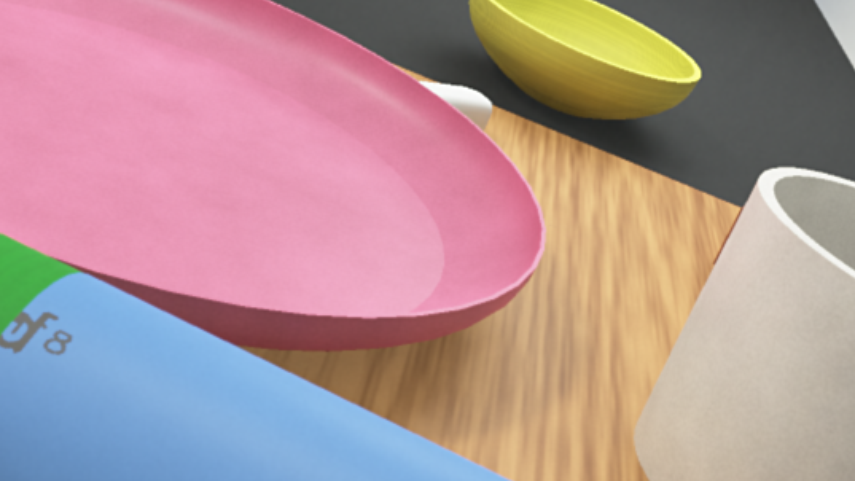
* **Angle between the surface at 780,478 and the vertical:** 1°
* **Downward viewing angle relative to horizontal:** 22°
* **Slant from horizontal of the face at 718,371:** 90°
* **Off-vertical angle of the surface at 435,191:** 68°
